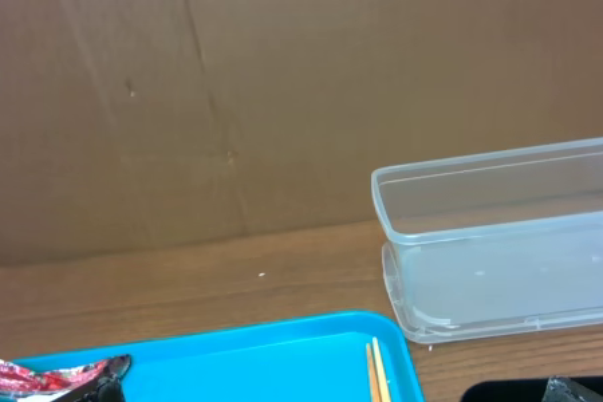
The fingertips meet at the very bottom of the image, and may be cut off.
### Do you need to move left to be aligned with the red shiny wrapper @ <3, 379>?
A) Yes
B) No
A)

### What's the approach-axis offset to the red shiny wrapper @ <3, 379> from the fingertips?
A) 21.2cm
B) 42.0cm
A)

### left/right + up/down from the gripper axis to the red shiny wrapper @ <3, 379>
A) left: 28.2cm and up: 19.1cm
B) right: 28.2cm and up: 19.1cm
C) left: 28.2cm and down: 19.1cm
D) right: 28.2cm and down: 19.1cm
C)

